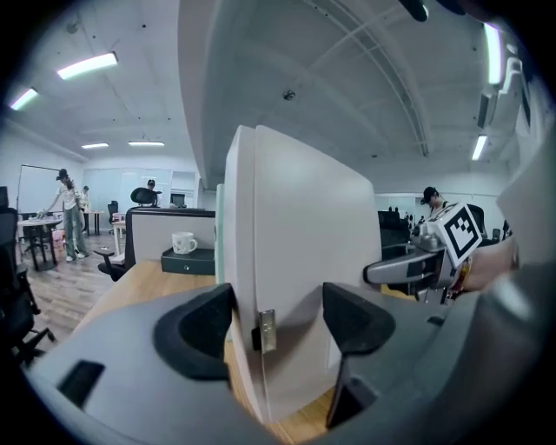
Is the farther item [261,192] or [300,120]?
[300,120]

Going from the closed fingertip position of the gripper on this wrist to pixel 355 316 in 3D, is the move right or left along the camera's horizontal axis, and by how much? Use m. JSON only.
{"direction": "right", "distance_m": 0.030}

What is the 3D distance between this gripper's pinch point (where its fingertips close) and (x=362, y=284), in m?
0.11

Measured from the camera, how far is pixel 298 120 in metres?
2.85

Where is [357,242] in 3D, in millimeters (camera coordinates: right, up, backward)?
(82, -22, -123)

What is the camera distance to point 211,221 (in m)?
0.65

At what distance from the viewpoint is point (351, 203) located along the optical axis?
4.76 inches

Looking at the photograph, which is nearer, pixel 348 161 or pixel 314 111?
pixel 314 111

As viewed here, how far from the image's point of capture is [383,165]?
3.79 meters

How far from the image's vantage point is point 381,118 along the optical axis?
2.15 m

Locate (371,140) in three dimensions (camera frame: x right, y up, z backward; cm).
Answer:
(277.5, 241.2, -305.2)

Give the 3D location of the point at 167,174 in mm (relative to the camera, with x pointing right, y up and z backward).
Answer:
(-3927, 1656, -3660)

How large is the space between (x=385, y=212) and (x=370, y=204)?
136.2 centimetres

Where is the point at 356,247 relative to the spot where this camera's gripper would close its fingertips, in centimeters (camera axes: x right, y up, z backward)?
(7.2, 2.6, -1.2)

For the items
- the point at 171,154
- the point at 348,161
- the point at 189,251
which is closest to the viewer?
the point at 189,251

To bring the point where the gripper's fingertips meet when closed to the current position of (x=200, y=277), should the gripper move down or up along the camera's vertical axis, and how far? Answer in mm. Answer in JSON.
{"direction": "down", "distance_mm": 178}

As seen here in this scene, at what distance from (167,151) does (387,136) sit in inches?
272.57

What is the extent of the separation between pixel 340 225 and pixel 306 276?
0.06 metres

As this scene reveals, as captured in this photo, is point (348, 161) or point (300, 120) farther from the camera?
point (348, 161)

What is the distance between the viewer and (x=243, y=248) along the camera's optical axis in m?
0.07

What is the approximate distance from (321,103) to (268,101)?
3.872 feet

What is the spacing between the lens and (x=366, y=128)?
2.65m

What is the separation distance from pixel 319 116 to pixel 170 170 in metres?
4.99

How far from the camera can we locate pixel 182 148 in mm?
3551

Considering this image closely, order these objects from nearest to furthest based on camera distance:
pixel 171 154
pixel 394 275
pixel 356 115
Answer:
pixel 394 275 < pixel 356 115 < pixel 171 154

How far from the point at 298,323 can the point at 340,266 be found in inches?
2.38

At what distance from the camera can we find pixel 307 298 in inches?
3.50
